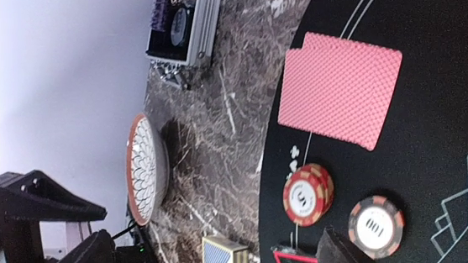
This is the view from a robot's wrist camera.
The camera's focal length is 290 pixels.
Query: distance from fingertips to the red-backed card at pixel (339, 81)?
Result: 14.5 cm
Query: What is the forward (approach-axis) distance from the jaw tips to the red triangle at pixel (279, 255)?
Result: 7.3 cm
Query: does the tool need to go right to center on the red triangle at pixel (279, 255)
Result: yes
